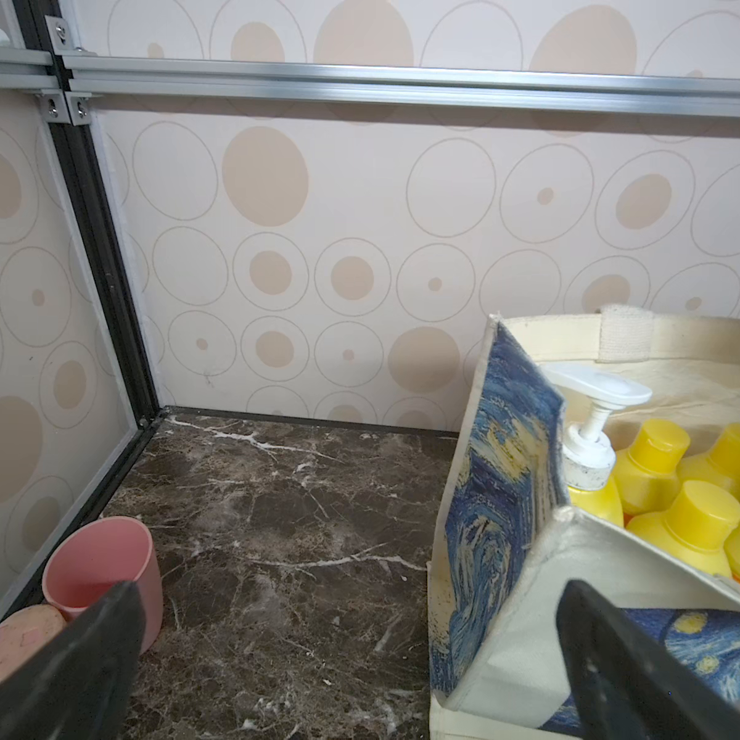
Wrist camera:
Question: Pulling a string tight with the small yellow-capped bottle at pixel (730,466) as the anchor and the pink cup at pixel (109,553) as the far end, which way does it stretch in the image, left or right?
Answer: left

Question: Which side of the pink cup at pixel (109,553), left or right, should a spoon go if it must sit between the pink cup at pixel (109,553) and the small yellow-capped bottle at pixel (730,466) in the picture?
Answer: right

